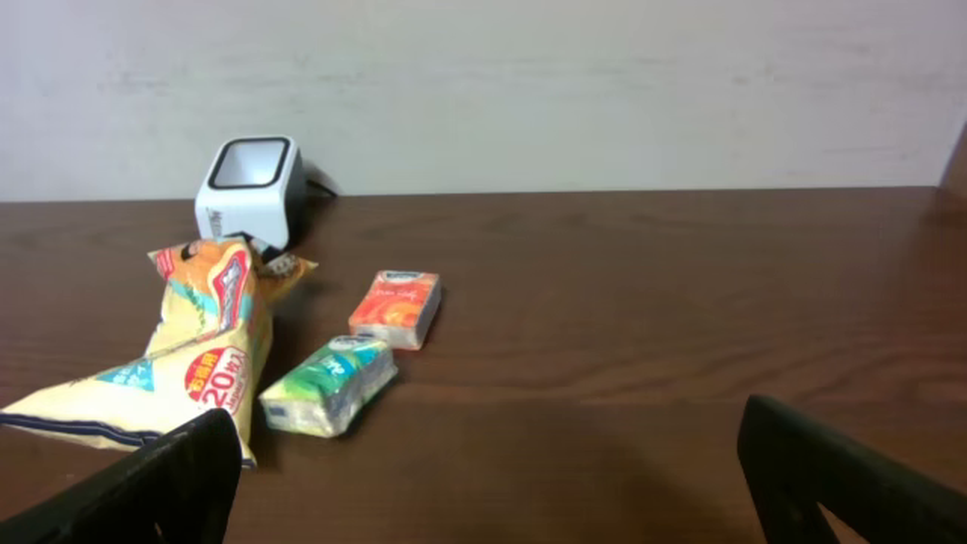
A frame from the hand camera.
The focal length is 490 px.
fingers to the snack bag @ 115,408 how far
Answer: roughly 25.6cm
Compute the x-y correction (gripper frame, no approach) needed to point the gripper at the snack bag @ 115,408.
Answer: 19.4cm left, 10.3cm down
